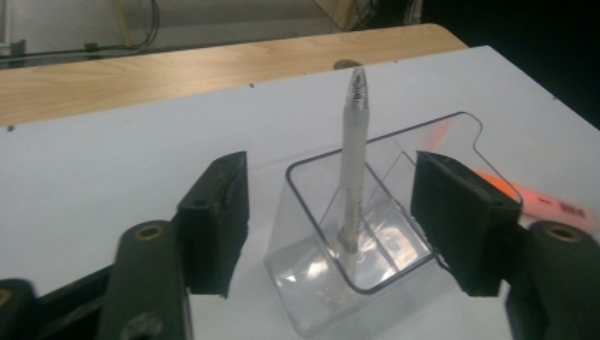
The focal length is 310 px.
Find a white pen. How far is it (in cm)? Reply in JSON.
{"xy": [357, 101], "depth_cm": 12.8}
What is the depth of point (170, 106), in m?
0.282
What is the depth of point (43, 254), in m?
0.189
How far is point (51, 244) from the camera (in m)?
0.194
